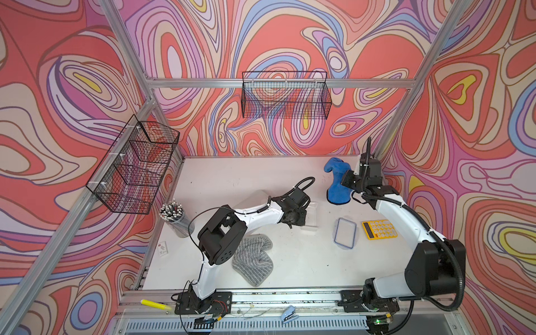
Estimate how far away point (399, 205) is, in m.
0.553
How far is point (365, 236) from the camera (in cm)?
90.5
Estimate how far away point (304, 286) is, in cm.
78.8
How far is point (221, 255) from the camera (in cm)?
49.3
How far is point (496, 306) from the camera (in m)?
0.607
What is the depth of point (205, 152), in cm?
124.3
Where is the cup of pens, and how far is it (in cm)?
(175, 213), 78.5 cm
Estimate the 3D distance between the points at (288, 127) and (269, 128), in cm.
10.7
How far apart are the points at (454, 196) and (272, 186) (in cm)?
72.2
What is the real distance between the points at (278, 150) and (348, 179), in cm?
54.4
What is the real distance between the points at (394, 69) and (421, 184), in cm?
51.3
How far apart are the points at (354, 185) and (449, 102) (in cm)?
47.2
